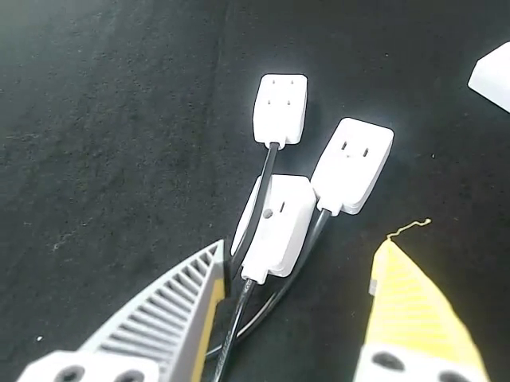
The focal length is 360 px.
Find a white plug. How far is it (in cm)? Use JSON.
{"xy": [355, 155], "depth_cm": 18.9}
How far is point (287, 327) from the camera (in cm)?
16.7
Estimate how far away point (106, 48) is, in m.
0.293
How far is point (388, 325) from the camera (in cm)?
9.2
